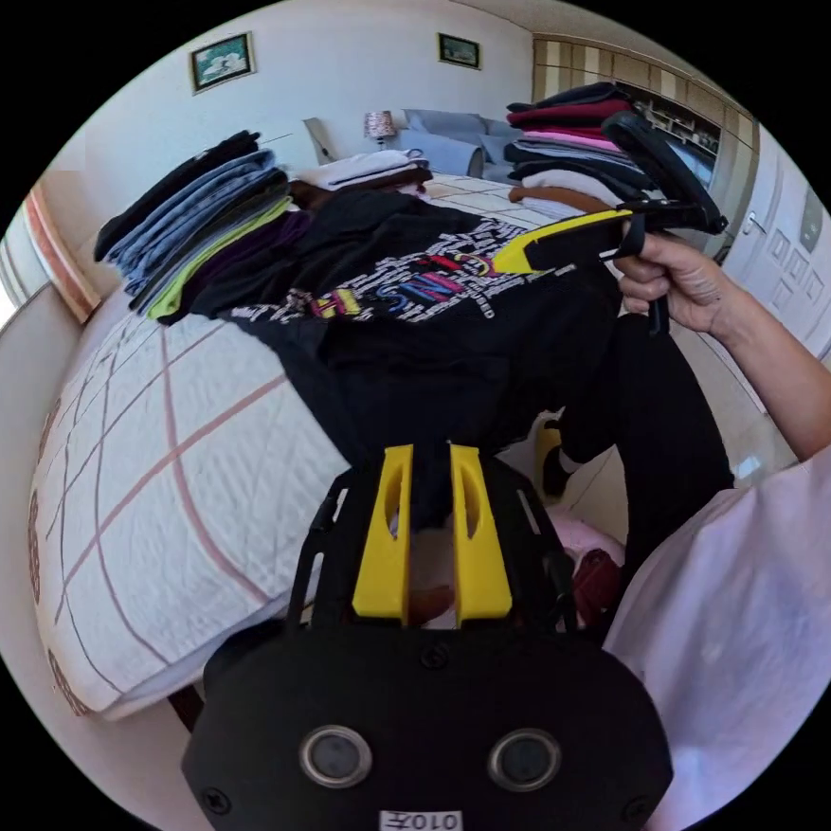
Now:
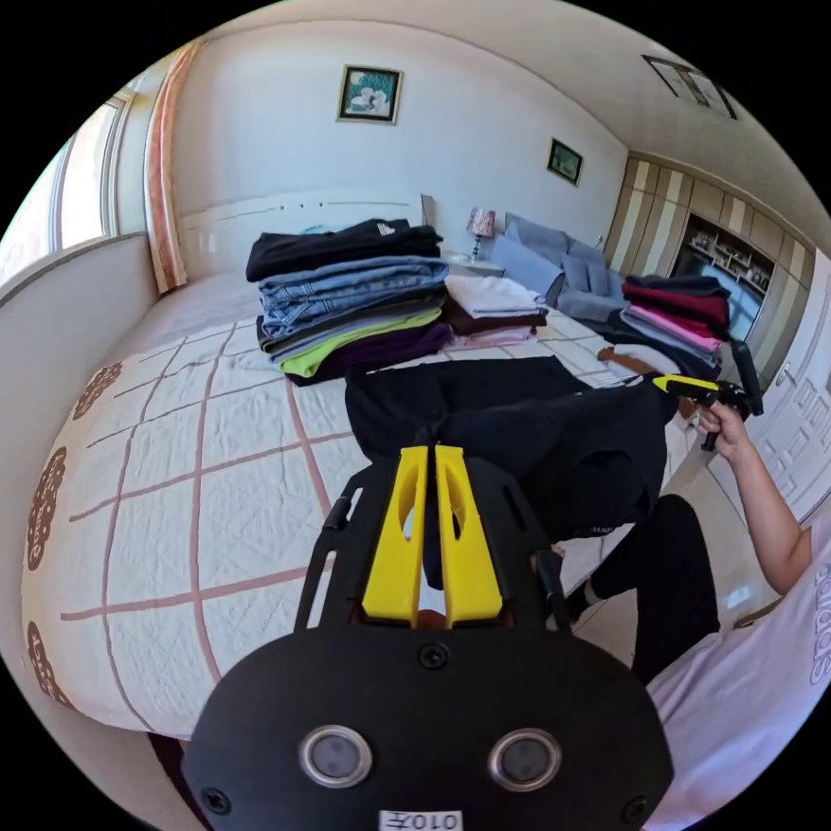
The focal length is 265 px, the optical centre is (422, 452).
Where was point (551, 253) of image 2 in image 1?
[467, 135]
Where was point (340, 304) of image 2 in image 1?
[178, 235]
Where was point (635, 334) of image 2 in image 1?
[540, 159]
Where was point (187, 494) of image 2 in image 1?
[94, 460]
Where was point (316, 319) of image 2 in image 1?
[163, 260]
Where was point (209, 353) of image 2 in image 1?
[114, 344]
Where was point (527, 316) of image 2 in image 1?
[402, 172]
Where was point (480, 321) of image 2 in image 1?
[342, 192]
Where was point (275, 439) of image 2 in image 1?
[146, 378]
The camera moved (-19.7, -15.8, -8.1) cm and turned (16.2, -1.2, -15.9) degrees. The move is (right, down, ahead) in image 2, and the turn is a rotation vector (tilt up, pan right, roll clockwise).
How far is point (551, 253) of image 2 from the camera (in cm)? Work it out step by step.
In image 1: (467, 135)
Lens distortion: too large to triangulate
Depth ≈ 238.9 cm
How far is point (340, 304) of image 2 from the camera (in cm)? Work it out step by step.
In image 1: (178, 235)
Lens distortion: too large to triangulate
Depth ≈ 50.8 cm
